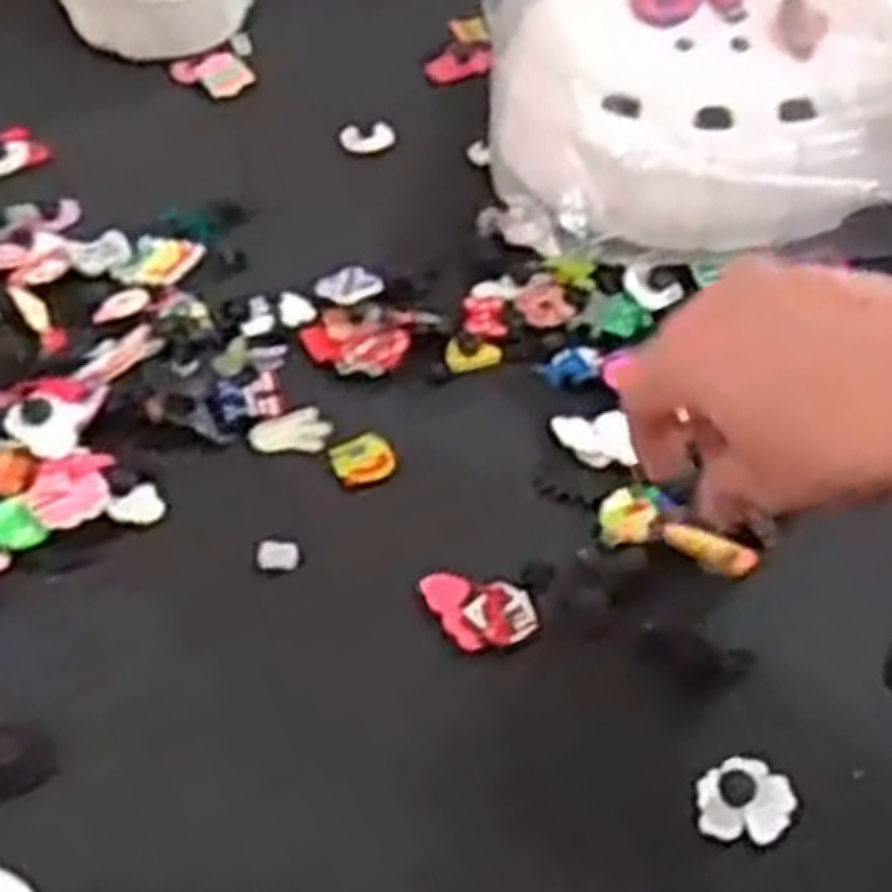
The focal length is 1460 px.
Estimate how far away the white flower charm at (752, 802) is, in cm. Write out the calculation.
Endpoints: (693, 803), (799, 804)
Actual span ≈ 3.2 cm
Span in the image = √((799 − 693)² + (804 − 803)²) = 106 px
Depth = focal length × actual span ÷ span in the image = 1460 × 3.2 ÷ 106 = 44.1 cm
